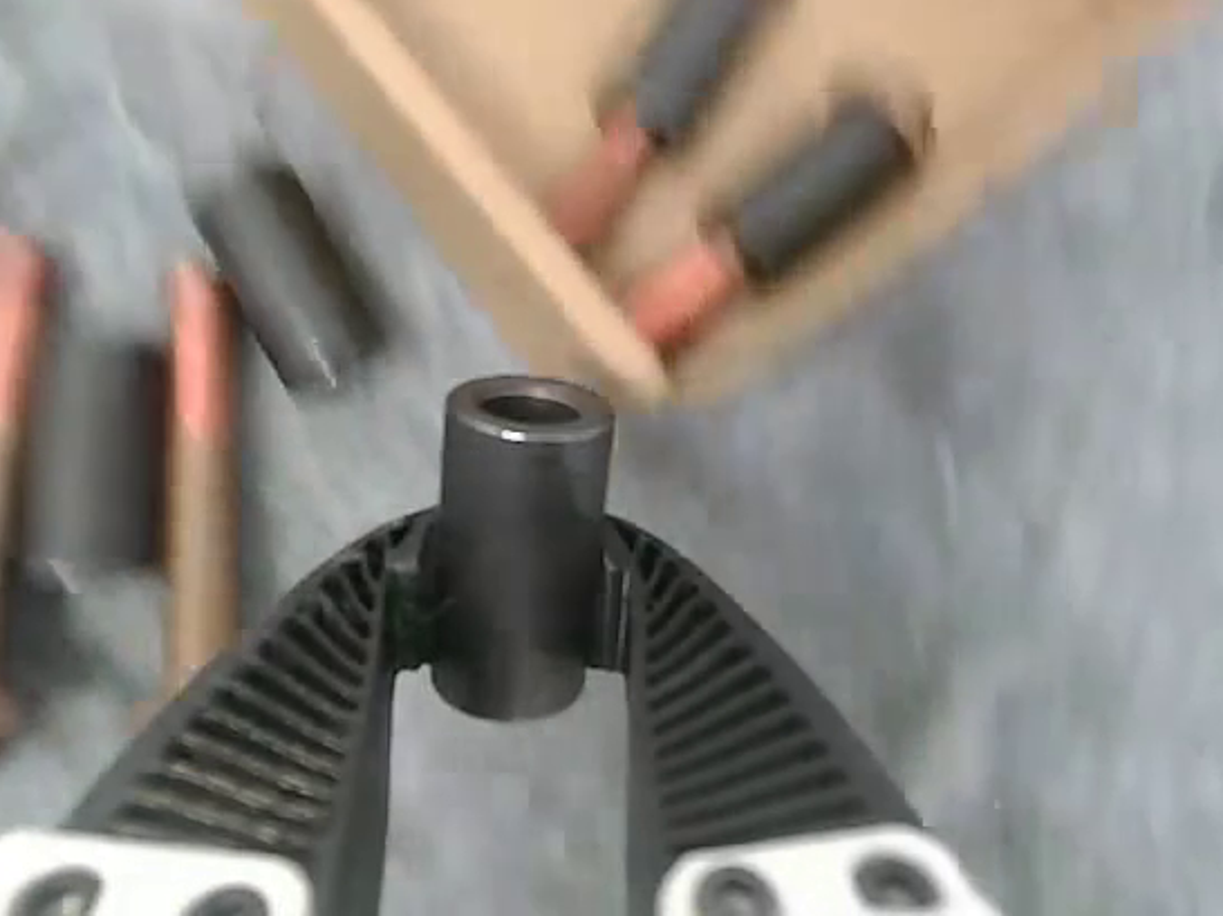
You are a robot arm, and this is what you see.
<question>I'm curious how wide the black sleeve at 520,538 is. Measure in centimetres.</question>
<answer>About 2.0 cm.</answer>
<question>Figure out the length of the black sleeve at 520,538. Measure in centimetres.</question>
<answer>Probably 3.9 cm.</answer>
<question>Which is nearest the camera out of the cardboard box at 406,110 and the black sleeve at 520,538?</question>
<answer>Looks like the black sleeve.</answer>
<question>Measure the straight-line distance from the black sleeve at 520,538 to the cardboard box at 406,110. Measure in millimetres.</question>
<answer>Approximately 65 mm.</answer>
